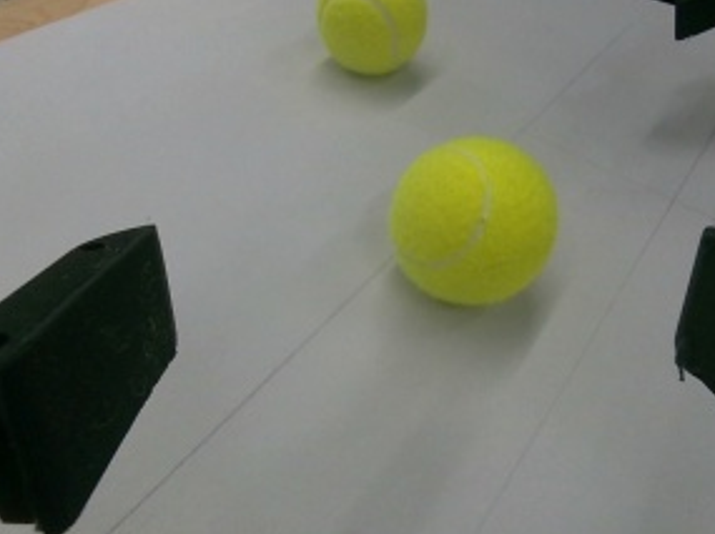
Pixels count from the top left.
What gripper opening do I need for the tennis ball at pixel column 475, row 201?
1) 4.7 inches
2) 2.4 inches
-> 2) 2.4 inches
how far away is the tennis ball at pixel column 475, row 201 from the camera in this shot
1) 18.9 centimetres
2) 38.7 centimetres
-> 1) 18.9 centimetres
